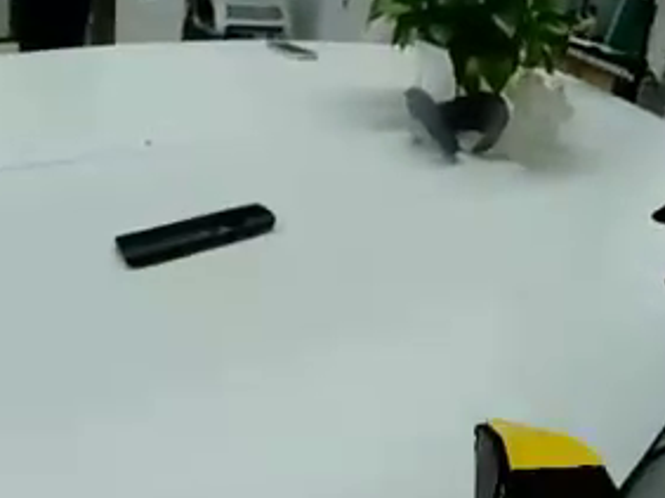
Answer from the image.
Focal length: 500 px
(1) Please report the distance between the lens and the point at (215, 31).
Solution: About 2.486 metres.
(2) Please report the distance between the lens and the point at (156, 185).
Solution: About 0.494 metres.
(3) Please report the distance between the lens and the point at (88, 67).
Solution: About 0.808 metres.
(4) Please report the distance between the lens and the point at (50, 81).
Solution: About 0.721 metres.
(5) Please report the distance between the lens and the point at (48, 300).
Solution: About 0.327 metres.
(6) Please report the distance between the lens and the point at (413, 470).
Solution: About 0.277 metres.
